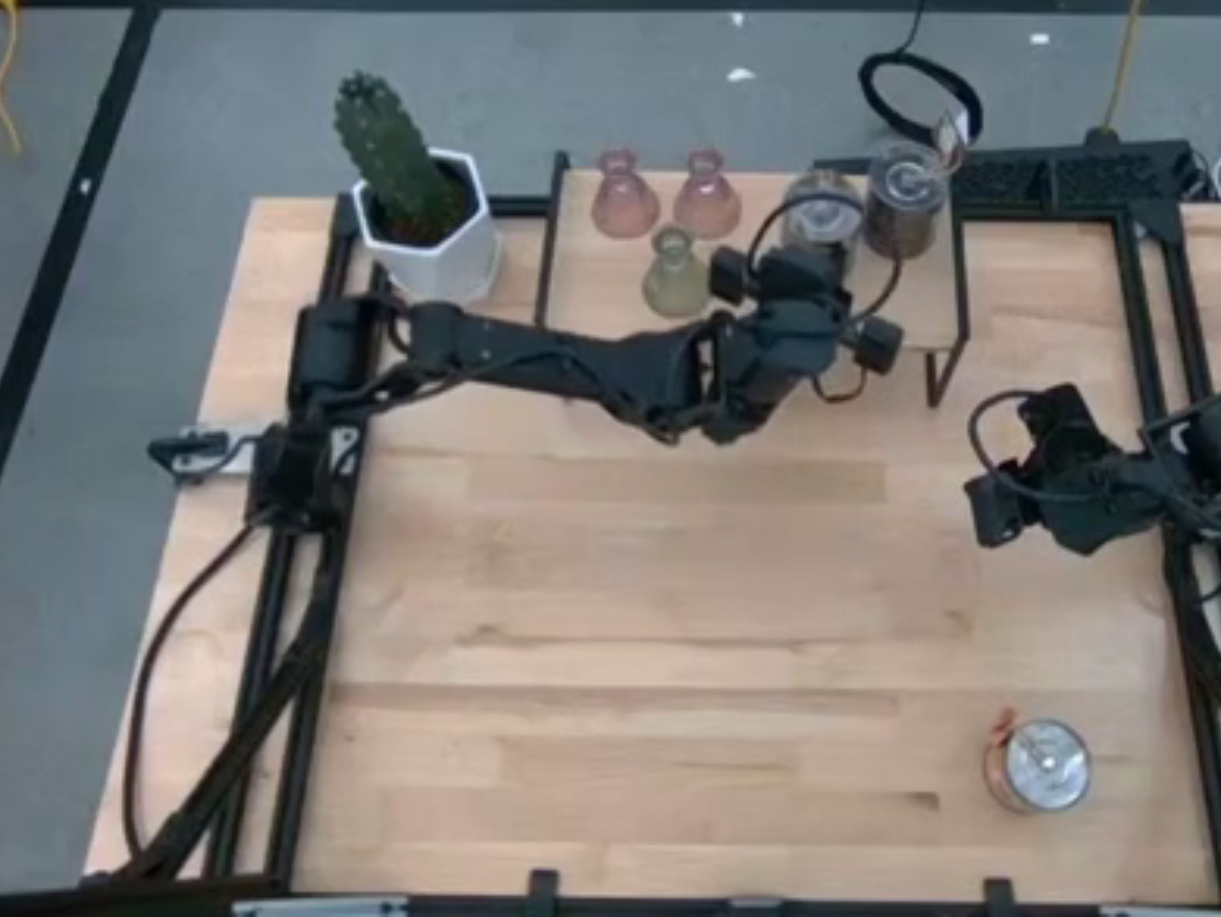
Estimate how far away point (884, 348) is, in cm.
83.5
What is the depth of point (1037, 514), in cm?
81.9
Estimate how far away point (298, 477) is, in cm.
89.2
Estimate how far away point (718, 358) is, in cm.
78.2
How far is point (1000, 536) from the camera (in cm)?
76.7
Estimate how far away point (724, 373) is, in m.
0.772
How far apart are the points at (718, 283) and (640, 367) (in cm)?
15.1
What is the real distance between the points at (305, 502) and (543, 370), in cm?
34.3
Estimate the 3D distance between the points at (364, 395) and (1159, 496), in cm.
56.1
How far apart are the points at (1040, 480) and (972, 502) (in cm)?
7.0
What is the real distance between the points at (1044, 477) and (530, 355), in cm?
41.9
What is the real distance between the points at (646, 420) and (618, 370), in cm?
5.1
